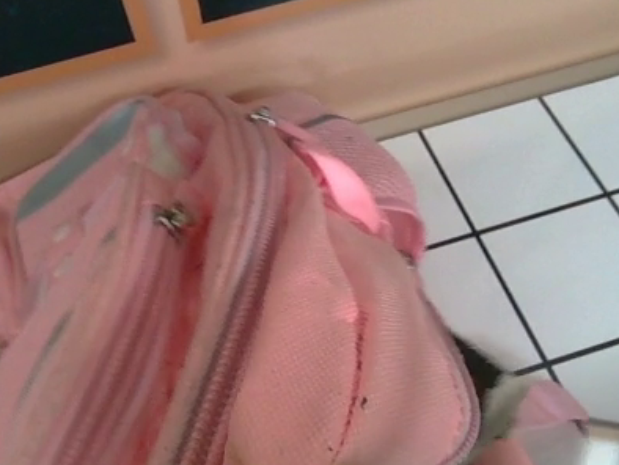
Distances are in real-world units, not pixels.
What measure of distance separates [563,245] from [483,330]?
0.087 m

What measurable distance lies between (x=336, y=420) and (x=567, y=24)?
48.9cm

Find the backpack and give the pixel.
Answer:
(74,338)

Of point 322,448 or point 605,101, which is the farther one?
point 605,101

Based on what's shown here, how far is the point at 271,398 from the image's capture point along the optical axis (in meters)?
0.090

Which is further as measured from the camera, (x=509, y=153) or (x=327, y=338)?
(x=509, y=153)

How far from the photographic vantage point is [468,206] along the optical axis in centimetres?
45.2

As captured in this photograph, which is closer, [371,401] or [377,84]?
[371,401]

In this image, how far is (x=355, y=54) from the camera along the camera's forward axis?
453mm

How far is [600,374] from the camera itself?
38.5cm

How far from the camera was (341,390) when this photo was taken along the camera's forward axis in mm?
91

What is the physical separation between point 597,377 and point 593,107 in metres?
0.219

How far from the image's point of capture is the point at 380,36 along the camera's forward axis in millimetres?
448

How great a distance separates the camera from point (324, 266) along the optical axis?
10.6cm

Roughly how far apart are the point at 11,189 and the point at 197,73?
0.144 m

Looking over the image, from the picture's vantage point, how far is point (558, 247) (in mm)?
434

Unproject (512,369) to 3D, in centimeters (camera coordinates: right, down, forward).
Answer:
(12.4, 8.5, 38.6)

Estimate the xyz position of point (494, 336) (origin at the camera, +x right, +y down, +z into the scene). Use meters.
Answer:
(0.116, 0.067, 0.399)
